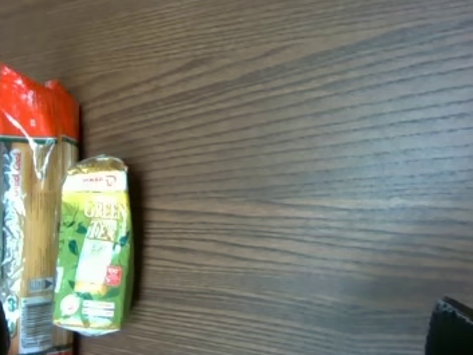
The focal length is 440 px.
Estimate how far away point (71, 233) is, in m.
0.357
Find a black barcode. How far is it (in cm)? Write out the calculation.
Position in the image: (35, 326)
Endpoints: (35, 350), (37, 300)
Span in pixels = √((37 − 35)² + (350 − 300)²) = 50 px
True span ≈ 4.0 cm
Depth = focal length × true span ÷ span in pixels = 440 × 4.0 ÷ 50 = 35.2 cm
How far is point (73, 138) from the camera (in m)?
0.396
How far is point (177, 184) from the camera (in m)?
0.366
